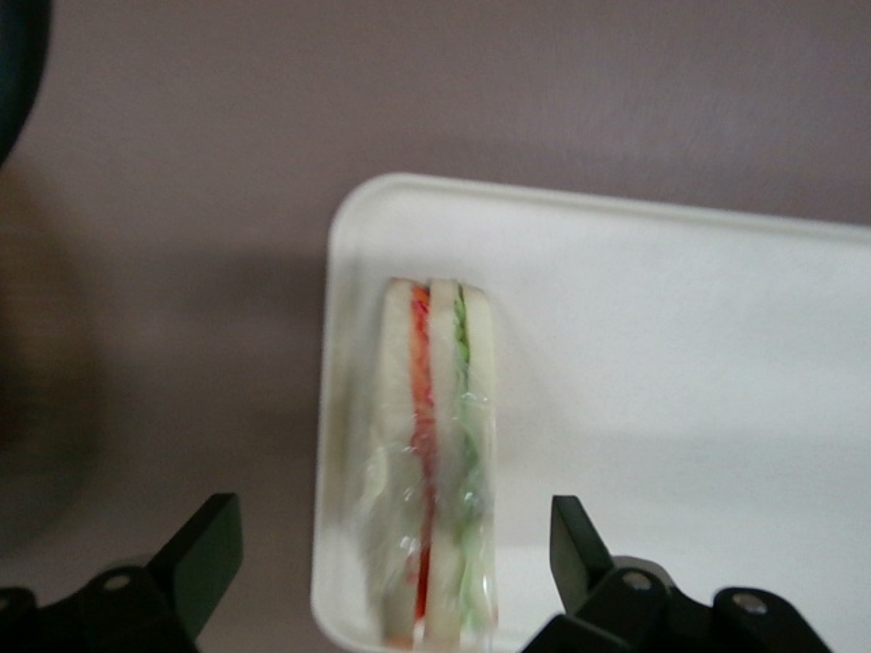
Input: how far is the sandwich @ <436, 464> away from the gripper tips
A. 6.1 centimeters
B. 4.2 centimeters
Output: B.
